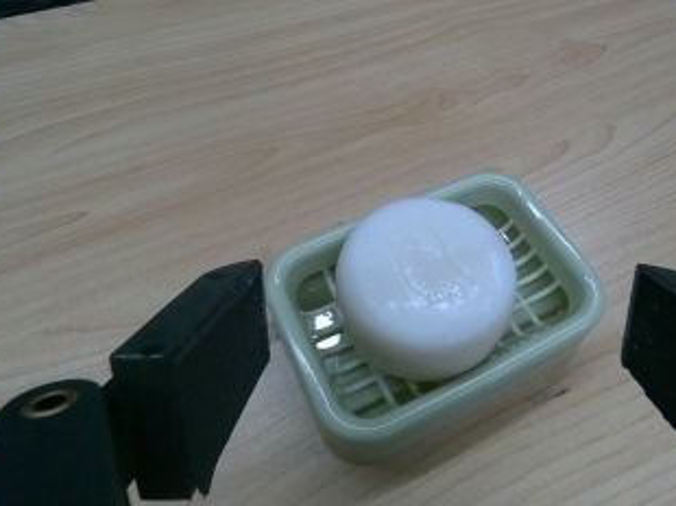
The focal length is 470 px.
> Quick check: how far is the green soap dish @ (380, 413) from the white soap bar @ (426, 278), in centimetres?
5.4
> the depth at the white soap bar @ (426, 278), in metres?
0.162
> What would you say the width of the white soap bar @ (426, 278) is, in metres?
0.062
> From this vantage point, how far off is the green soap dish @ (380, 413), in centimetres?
17.3
